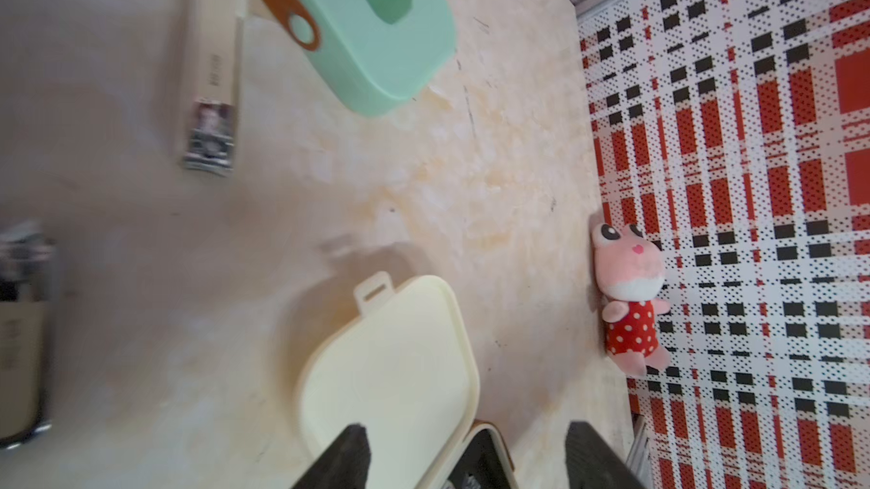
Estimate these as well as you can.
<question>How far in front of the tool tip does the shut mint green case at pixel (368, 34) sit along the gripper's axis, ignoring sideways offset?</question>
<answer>13.7 centimeters.</answer>
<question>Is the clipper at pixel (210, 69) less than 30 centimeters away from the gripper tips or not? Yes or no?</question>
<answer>Yes.</answer>
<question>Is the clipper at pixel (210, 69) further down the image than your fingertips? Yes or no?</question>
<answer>No.</answer>
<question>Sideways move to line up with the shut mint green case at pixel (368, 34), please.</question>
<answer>5.0 centimeters to the left.</answer>
